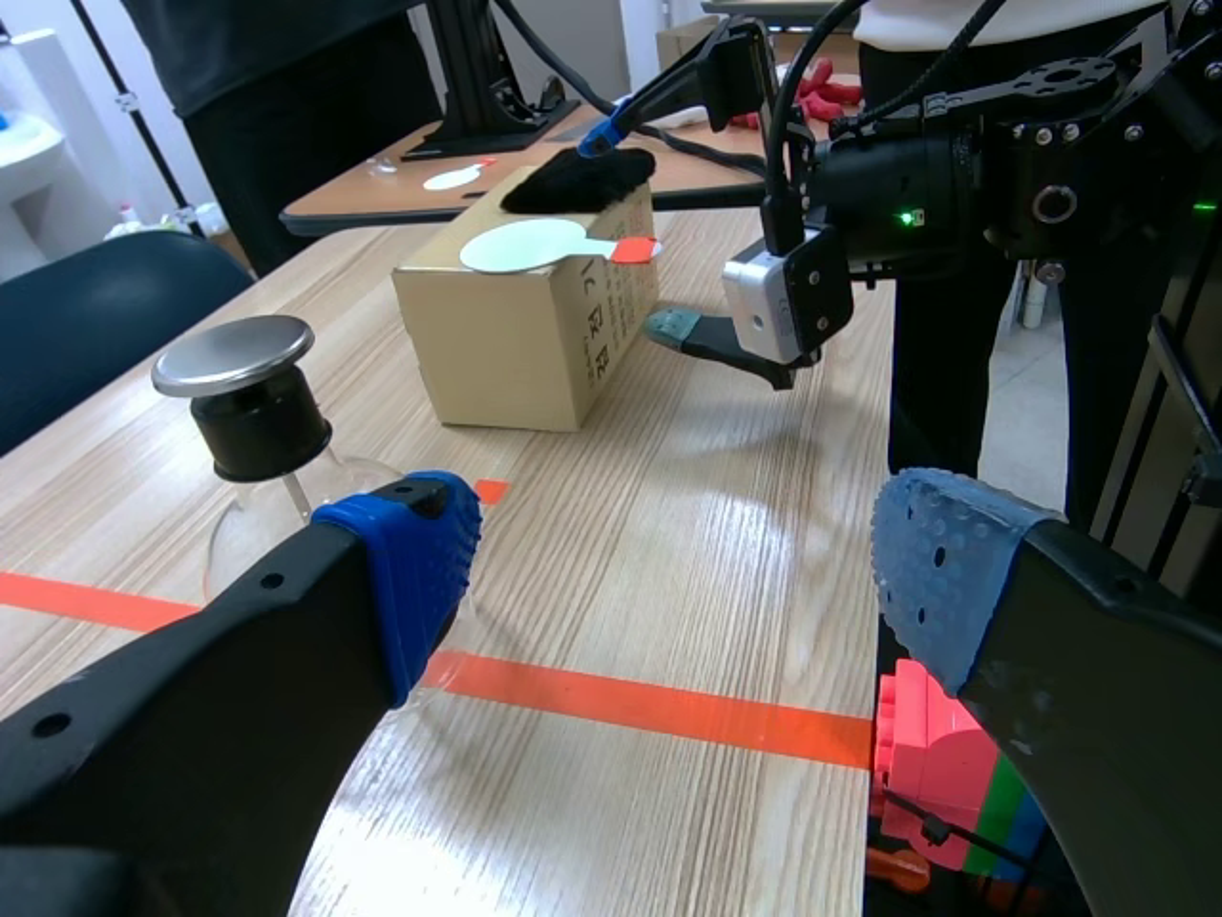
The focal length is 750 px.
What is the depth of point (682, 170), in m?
0.798
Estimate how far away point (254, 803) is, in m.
0.080
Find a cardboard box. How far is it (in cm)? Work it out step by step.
Pixel: (516, 348)
Opposite edges: (425, 246), (602, 385)
Size in pixels = √((602 − 425)² + (385 − 246)²) = 225 px
Physical size ≈ 13.0 cm
Depth = focal length × physical size / size in pixels = 750 × 13.0 / 225 = 43.3 cm
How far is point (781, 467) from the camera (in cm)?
39.2
